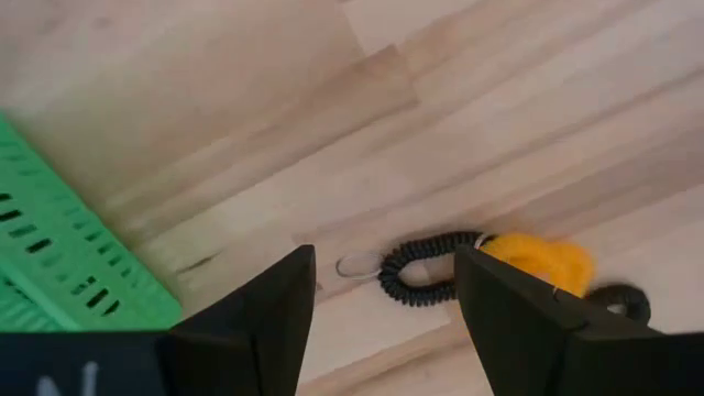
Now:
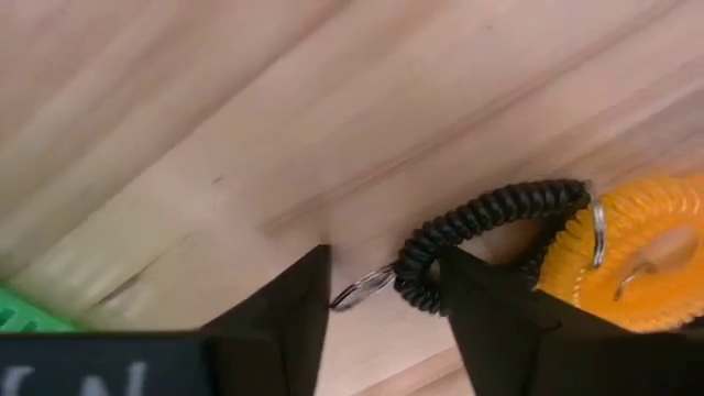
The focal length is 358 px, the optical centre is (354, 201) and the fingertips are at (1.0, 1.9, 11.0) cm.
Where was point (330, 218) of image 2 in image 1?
[341, 236]
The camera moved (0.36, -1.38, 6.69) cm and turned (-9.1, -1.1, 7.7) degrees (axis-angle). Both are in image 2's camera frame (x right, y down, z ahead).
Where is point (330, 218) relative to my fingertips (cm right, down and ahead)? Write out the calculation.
Same point in image 1: (341, 236)
Lens distortion: small
With the camera's turn undone = (341, 236) rotated by (9.1, 1.1, -7.7) degrees = (349, 180)
Disparity in y = 180 - 218 = -38 px
Pixels from centre = 180 - 201 = -21 px
Depth = (focal length · move down - pixels from centre · move ahead) / disparity = (358 · (-1.38) - (-21) · 6.69) / (-38) = (-494.04 - (-140.49)) / (-38) = -353.55 / (-38) = 9.3 cm
Right of the camera = (x - centre x) · depth / focal length = (330 - 354) · 9.3 / 358 = -0.6 cm
Down from the camera = (y - centre y) · depth / focal length = (218 - 201) · 9.3 / 358 = 0.4 cm
From the fingertips = (right, down, depth) - fingertips = (-0.6, 0.4, 9.3) - (1.0, 1.9, 11.0) = (-1.6, -1.5, -1.7) cm
Between the fingers? no
